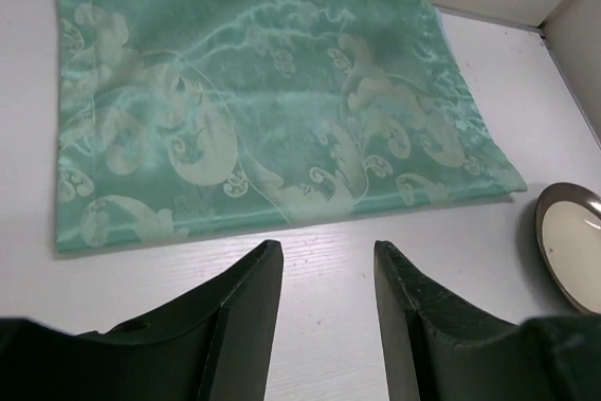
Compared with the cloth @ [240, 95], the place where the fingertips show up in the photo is lower.
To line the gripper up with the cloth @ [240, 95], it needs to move 10.8 cm to the left.
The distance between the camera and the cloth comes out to 47.3 cm.
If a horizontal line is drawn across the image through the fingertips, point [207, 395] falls below it.
